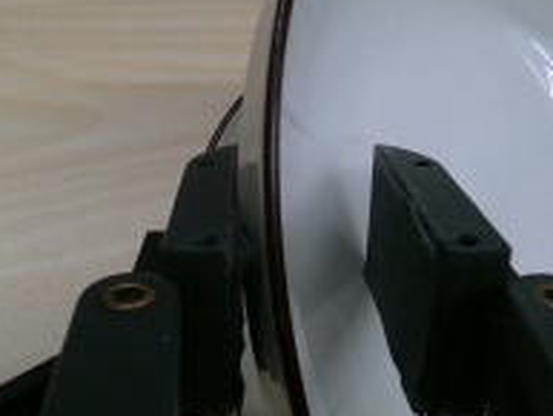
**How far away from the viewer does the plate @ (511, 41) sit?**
About 16.1 centimeters.

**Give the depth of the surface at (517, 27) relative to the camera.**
Looks like 16.1 centimeters.

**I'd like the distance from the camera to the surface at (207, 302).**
Roughly 7.6 centimeters from the viewpoint.

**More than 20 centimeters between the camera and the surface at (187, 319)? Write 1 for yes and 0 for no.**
0

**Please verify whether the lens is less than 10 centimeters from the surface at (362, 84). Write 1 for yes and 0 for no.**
0

